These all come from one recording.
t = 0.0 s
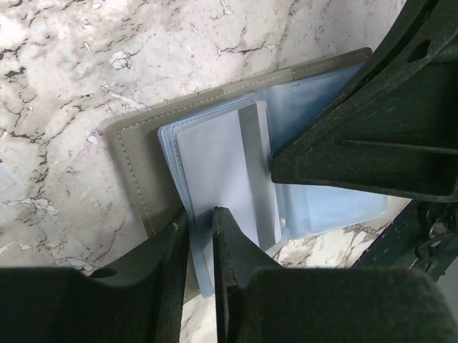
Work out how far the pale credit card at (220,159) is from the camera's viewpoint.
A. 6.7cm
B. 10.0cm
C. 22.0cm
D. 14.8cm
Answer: D.
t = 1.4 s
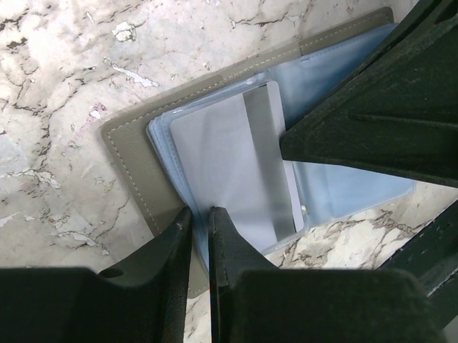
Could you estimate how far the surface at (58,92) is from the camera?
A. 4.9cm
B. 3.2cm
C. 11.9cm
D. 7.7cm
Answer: C.
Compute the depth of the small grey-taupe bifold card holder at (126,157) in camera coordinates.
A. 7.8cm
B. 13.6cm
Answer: B.
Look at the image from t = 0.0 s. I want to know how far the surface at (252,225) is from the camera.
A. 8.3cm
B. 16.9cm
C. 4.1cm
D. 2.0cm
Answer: B.
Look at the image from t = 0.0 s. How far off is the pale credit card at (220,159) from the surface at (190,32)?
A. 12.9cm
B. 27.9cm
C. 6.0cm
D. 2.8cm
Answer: C.
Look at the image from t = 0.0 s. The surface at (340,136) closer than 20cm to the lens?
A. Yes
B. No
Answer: A.
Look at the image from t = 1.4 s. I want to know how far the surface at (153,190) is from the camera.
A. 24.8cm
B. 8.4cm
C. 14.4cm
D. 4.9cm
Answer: C.
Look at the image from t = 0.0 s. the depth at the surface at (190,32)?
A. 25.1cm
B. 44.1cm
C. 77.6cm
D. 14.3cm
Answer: D.
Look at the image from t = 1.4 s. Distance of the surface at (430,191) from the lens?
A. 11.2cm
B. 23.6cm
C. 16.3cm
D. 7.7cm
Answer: B.
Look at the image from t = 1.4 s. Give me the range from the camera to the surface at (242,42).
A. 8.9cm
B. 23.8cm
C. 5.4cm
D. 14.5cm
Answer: D.
